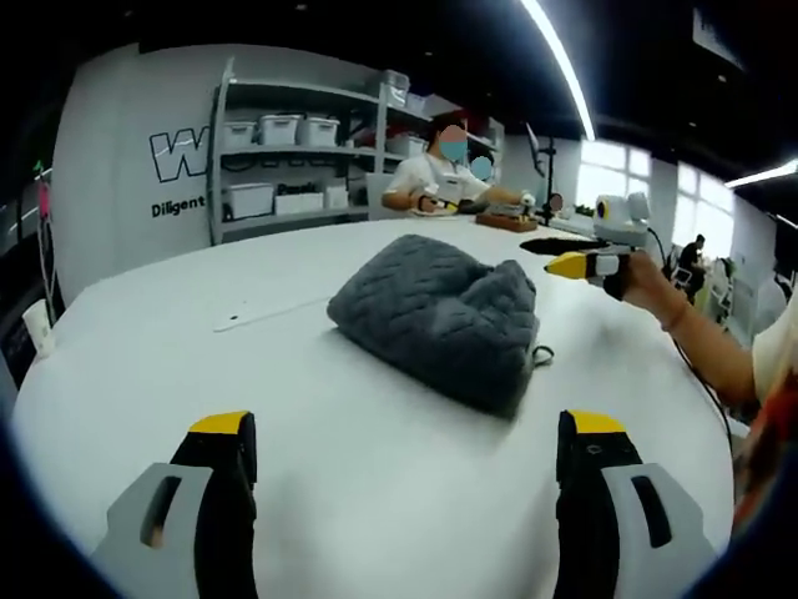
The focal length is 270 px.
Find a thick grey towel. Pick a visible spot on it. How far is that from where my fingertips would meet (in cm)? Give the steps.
Where the fingertips would meet: at (399, 401), depth ≈ 12.4 cm
Thick grey towel: at (444, 317), depth ≈ 20.8 cm
Ahead = object depth − fingertip depth = 20.8 − 12.4 = 8.4 cm
Right of the fingertips ≈ 3.4 cm
Down from the fingertips ≈ -3.6 cm
Total distance = √(ahead² + right² + down²) = √(8.4² + 3.4² + (-3.6)²) = 9.8 cm
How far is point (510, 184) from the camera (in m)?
5.20
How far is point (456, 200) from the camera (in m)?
1.50
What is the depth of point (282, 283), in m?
0.41
